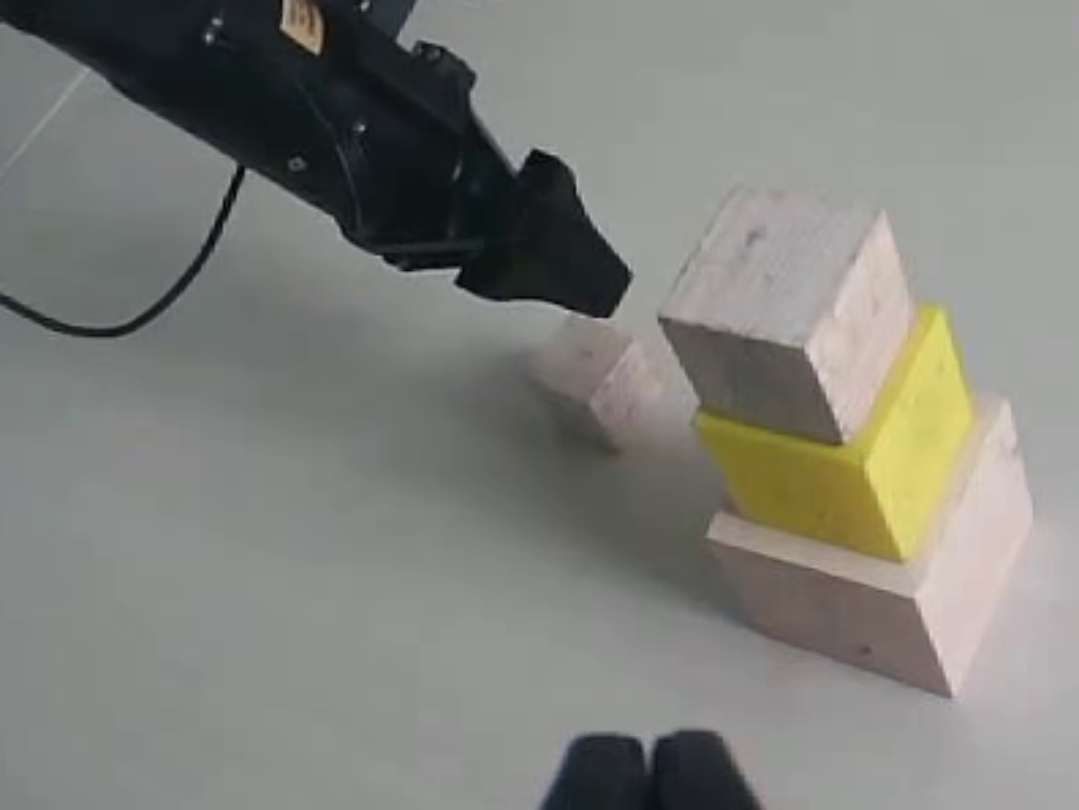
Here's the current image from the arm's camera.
Q1. Seen from the camera, does the smallest wood cube at (596, 376) have to move closer or farther to get over to the small wood cube at (789, 308)?
a: closer
b: farther
A1. a

Q2. What horizontal direction, left or right, takes the smallest wood cube at (596, 376) to the small wood cube at (789, 308) in this picture?
a: right
b: left
A2. a

Q3. Is the measured width of the smallest wood cube at (596, 376) above 90 mm?
a: Yes
b: No
A3. b

Q4. Would a finger opening of 90 mm be wide enough for the small wood cube at (789, 308)?
a: No
b: Yes
A4. b

